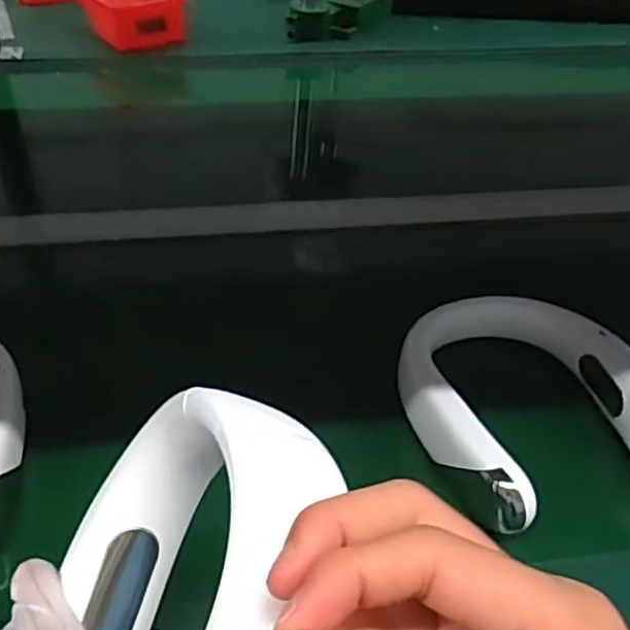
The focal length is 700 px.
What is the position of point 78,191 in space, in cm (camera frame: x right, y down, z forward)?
(-41.2, -21.5, 119.9)

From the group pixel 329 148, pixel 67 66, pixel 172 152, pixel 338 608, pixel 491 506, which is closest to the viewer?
pixel 338 608

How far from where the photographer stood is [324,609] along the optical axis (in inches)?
6.29

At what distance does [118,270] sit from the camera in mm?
1208

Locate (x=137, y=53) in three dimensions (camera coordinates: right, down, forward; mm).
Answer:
(-265, -389, 1043)

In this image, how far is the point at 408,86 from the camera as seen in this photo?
4.196ft

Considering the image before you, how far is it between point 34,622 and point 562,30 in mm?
1353

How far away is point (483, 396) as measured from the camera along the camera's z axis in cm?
60.7

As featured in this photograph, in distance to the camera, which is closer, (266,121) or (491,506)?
(491,506)

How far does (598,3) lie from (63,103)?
3.133ft

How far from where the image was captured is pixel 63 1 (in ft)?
3.795

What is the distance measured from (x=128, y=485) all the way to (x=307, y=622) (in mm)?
180

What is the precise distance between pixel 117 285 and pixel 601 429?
34.62 inches

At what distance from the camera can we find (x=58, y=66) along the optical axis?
40.44 inches

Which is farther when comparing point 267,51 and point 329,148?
point 329,148

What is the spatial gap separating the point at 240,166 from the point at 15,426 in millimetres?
888

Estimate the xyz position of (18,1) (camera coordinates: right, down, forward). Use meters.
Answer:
(-0.499, -0.524, 1.163)

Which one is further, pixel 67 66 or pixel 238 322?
pixel 238 322

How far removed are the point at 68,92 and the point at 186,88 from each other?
18.4cm

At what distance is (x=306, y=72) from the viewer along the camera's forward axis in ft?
3.876

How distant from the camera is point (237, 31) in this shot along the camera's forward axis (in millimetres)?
1154

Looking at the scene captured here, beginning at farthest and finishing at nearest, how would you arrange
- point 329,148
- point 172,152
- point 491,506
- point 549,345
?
point 329,148, point 172,152, point 549,345, point 491,506

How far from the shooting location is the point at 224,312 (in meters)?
1.355
